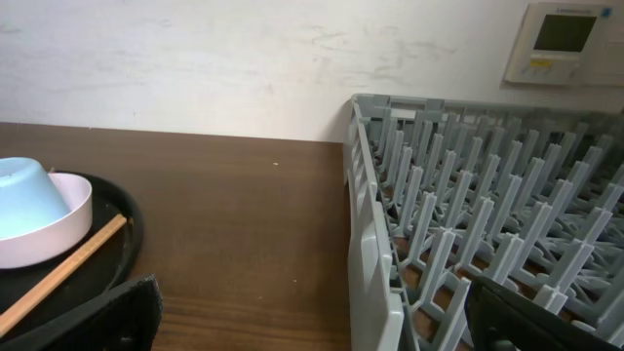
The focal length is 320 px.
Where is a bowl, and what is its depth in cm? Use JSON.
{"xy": [31, 248], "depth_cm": 29.8}
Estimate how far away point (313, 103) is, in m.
0.591
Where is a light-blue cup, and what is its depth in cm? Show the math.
Pixel: (33, 206)
Endpoints: (35, 160), (35, 229)
Size in the image = 229 − 160 = 69 px
Physical size ≈ 6.8 cm
Distance = focal length × physical size / size in the image = 320 × 6.8 / 69 = 31.5 cm
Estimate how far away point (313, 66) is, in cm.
55.9
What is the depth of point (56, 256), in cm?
32.1
